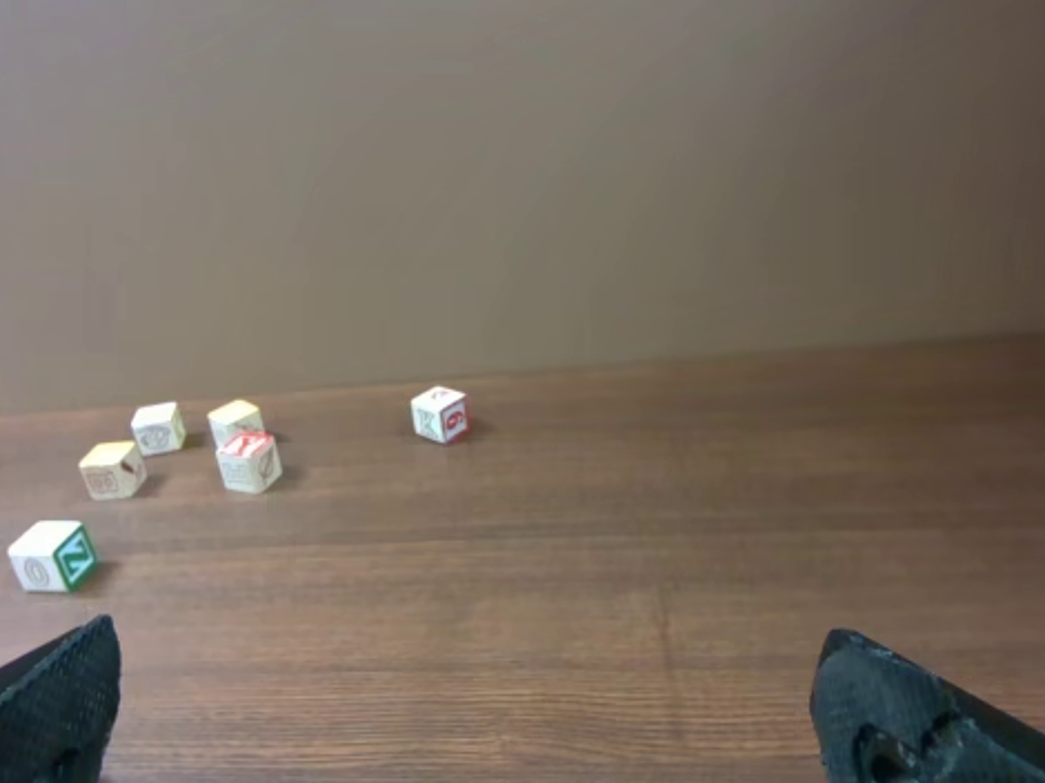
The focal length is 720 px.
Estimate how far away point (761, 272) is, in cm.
59.1
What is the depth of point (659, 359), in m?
0.627
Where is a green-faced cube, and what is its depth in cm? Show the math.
Pixel: (52, 554)
Endpoints: (52, 521), (52, 590)
Span in pixels = 590 − 521 = 69 px
Real span ≈ 4.0 cm
Depth = focal length × real span / span in pixels = 720 × 4.0 / 69 = 41.7 cm
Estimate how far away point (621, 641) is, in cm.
33.9
